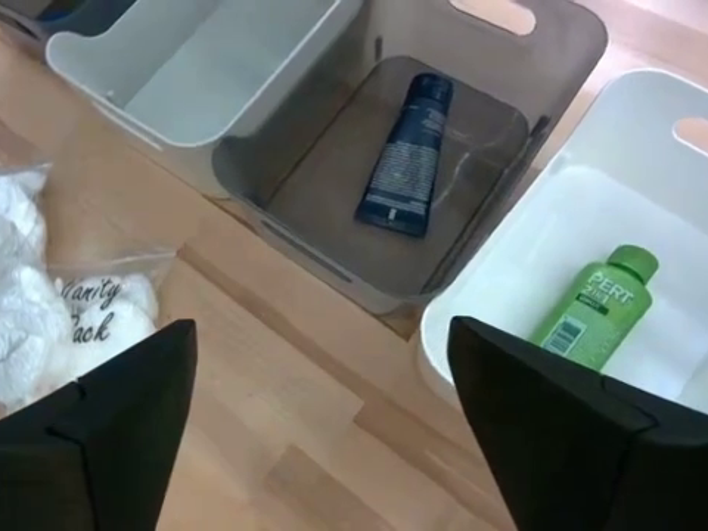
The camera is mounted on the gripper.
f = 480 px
Because of the green bottle at (596, 300), which side of the frame is the safe lane, left or right? Answer: left
Which direction in the picture, right or left, would the green bottle at (596, 300) travel if it were pushed directly away from the gripper? Answer: right
Would the bag at (62, 313) mostly fit inside a crop of the image's right half? Answer: no
